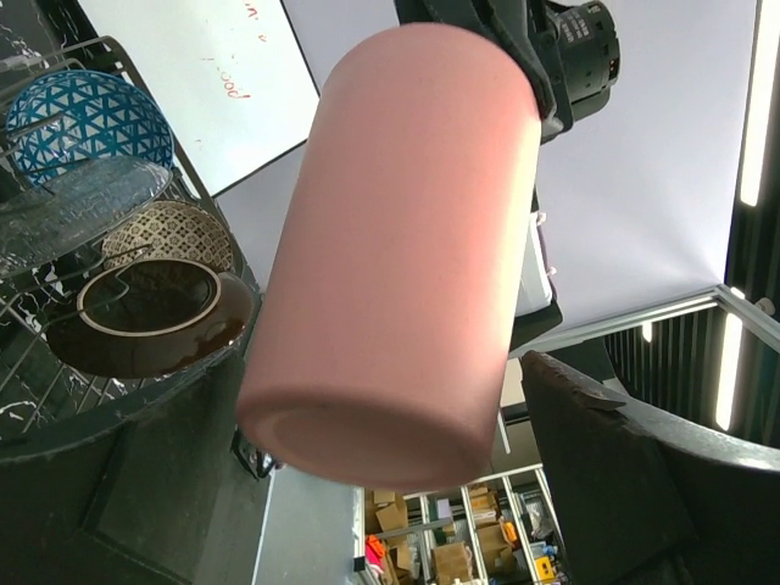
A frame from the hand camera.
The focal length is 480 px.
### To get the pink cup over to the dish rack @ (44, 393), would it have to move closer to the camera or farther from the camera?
farther

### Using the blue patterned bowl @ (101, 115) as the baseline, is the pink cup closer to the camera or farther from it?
closer

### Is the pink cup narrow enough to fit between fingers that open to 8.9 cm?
yes

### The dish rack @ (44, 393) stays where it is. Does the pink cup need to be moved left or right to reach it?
left

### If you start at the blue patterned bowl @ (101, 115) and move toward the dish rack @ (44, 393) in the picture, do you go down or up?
down

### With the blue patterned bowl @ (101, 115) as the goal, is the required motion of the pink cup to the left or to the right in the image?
left

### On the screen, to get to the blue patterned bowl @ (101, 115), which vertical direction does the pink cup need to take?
up

